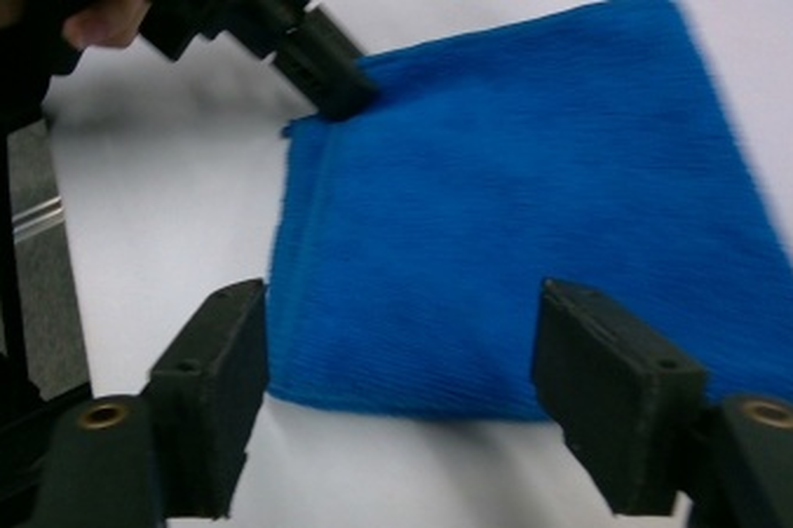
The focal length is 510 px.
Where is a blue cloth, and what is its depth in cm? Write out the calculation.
Position in the image: (536, 160)
Edges: (283, 222), (761, 203)
Apparent span = √((761 − 283)² + (222 − 203)²) = 478 px
Real span ≈ 15.9 cm
Depth = focal length × real span ÷ apparent span = 510 × 15.9 ÷ 478 = 17.0 cm
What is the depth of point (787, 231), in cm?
16.7
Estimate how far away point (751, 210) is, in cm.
15.9
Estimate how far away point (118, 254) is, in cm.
20.3
